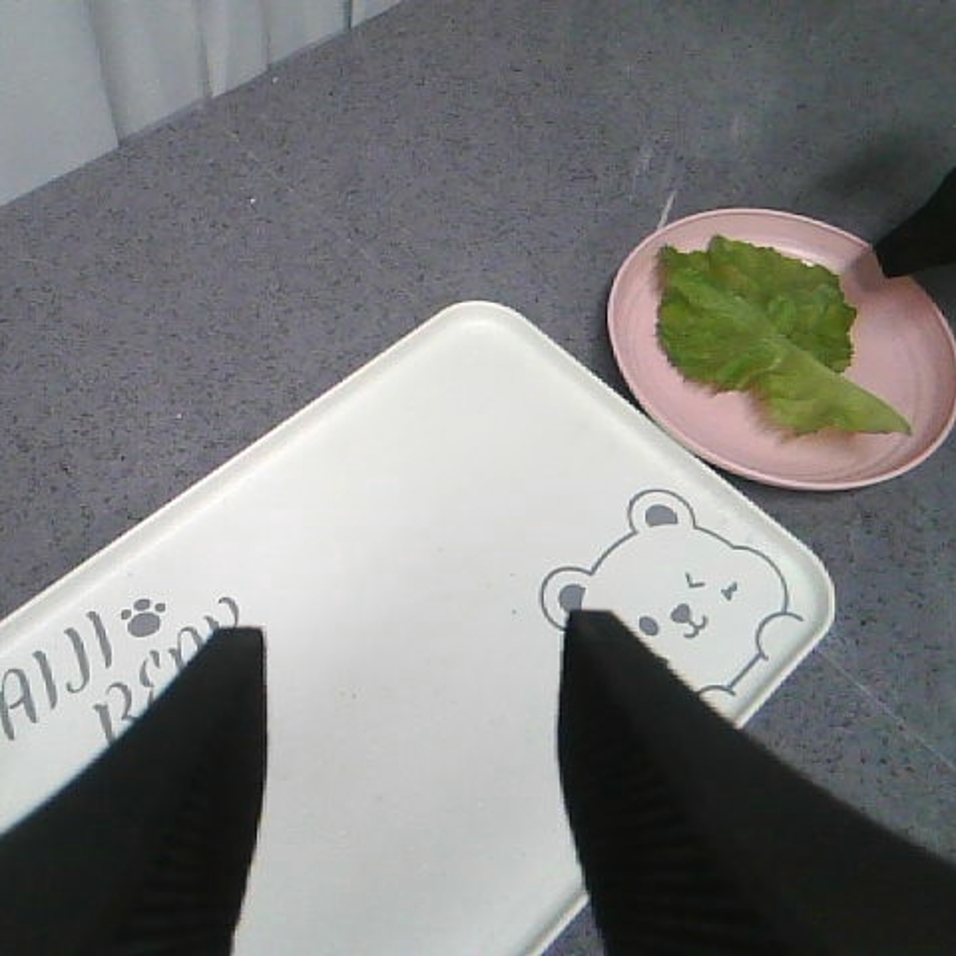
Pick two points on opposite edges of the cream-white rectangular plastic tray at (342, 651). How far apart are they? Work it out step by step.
Physical span ≈ 25.2 cm
Opposite edges: (174, 501), (574, 857)
Span in pixels = √((574 − 174)² + (857 − 501)²) = 535 px
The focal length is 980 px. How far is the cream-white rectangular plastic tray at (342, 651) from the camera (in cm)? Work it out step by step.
Distance = focal length × physical span ÷ span in pixels = 980 × 25.2 ÷ 535 = 46.2 cm
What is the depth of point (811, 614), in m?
0.49
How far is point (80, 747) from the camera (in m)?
0.44
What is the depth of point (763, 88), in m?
0.72
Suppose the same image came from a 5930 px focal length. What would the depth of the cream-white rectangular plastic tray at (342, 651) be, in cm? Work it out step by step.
Distance = focal length × physical span ÷ span in pixels = 5930 × 25.2 ÷ 535 = 279.3 cm
